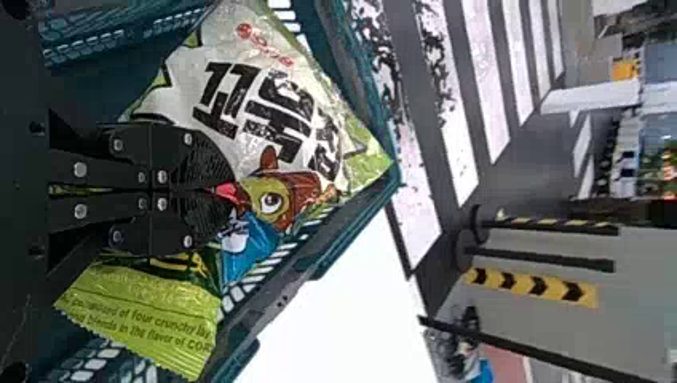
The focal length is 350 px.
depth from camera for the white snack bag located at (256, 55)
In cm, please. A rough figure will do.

About 26 cm

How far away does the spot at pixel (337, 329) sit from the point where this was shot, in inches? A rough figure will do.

About 19 in

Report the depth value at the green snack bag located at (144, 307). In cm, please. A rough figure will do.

About 20 cm

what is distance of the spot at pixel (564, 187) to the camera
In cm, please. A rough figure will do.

About 542 cm

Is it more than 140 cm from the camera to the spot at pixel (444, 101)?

Yes

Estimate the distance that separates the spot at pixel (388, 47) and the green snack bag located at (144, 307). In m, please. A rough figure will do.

About 1.94 m

